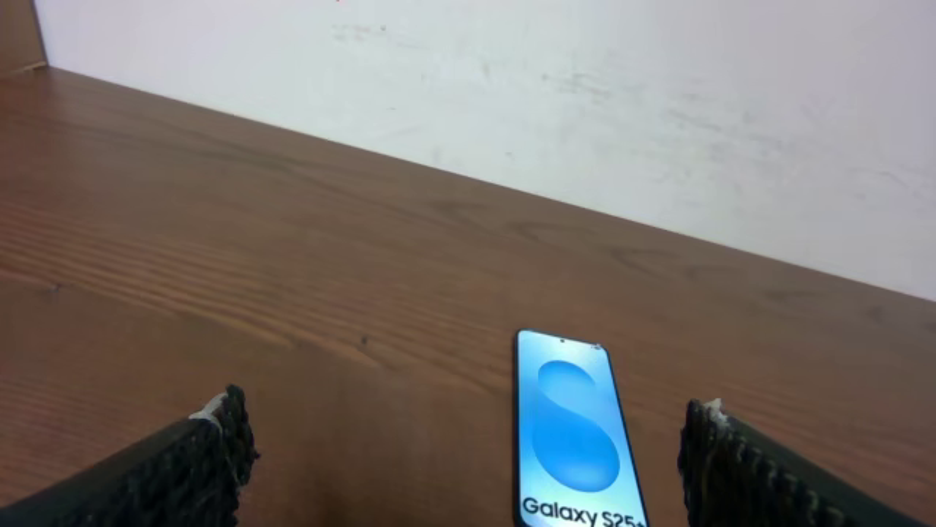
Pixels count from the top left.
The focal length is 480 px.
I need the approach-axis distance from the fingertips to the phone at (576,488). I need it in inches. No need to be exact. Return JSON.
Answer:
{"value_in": 4}
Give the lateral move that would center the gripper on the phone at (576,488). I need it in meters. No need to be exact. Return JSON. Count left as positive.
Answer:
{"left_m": -0.06}
